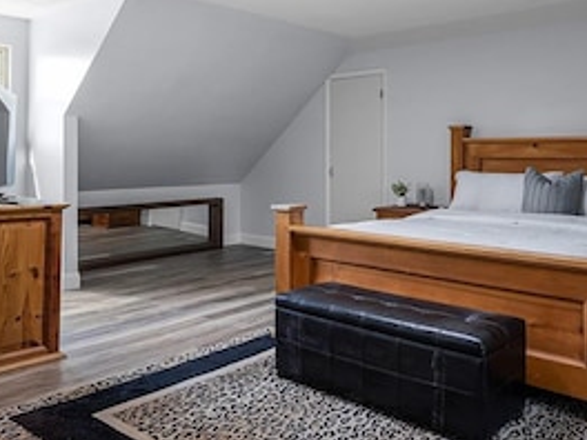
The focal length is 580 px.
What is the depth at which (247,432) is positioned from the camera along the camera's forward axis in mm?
2624

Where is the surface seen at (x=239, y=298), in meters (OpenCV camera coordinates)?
(-0.41, 0.60, 4.87)

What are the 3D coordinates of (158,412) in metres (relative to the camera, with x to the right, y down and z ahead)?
(-0.60, 0.85, 2.86)

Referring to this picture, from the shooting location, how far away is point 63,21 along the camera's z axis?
4919 mm

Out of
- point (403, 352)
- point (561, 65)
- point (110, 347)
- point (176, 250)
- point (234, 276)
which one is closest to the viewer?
point (403, 352)

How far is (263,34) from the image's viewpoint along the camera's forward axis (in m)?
5.33

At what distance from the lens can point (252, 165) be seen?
24.4 feet

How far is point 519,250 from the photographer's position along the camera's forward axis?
2816 millimetres

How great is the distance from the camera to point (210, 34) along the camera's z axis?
16.5ft

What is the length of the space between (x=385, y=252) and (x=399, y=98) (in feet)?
9.78

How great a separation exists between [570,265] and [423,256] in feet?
2.66

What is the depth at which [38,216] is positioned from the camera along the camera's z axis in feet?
11.6

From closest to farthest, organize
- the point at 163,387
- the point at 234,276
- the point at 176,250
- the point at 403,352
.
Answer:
1. the point at 403,352
2. the point at 163,387
3. the point at 234,276
4. the point at 176,250

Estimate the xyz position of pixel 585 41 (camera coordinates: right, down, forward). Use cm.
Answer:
(242, -148, 450)

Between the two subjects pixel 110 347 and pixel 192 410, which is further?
pixel 110 347

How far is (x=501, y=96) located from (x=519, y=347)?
10.2 feet

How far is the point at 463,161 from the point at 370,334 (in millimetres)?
3023

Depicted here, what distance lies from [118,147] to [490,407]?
15.0 ft

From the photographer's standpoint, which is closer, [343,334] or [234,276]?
[343,334]

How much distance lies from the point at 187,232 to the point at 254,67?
9.35ft

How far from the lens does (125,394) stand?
10.1 ft

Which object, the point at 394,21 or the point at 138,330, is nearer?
the point at 138,330

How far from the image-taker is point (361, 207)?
634 centimetres
